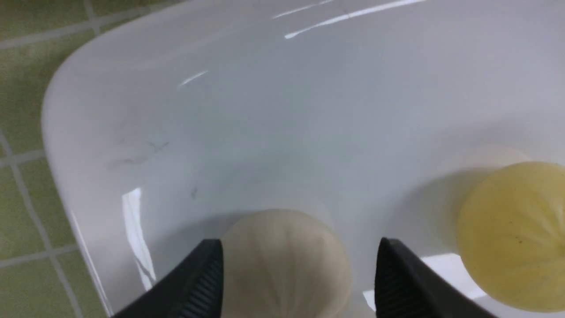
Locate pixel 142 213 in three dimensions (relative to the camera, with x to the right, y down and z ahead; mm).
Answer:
(-53, 18, 148)

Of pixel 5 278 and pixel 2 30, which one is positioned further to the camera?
pixel 5 278

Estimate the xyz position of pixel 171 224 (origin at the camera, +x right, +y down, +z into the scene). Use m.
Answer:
(-0.045, 0.024, 0.156)

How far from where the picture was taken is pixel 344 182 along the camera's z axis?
0.161 m

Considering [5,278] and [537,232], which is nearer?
[537,232]

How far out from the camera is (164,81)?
0.139 meters

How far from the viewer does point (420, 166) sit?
163 mm

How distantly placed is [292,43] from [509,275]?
116mm

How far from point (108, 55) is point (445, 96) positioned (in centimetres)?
12.4

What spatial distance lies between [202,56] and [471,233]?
0.396 ft

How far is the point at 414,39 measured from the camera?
149 millimetres

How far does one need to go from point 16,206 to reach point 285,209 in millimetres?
109

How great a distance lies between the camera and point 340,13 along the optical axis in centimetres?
14.4

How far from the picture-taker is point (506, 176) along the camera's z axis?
0.150 meters

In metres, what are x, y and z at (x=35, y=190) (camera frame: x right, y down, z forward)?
(-0.101, 0.011, 0.161)

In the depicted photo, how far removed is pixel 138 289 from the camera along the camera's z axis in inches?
6.00

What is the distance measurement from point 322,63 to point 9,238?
14.6 centimetres

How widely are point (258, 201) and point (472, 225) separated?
84 millimetres

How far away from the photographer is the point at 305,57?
0.482ft

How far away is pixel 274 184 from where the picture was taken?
0.159 metres
